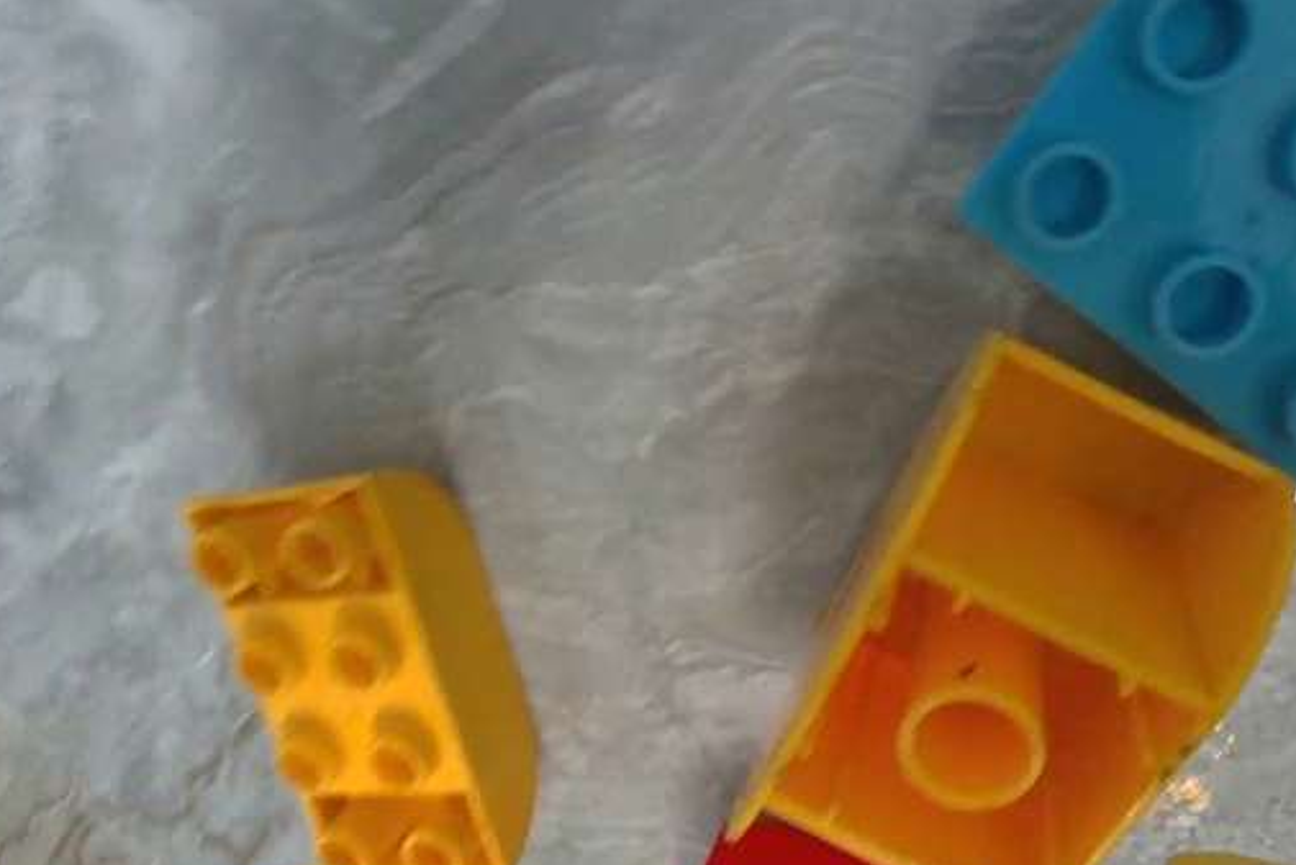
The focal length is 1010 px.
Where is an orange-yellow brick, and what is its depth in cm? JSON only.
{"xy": [373, 655], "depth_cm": 13.1}
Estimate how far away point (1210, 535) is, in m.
0.101
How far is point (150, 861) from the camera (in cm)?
19.6
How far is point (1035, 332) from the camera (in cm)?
11.7
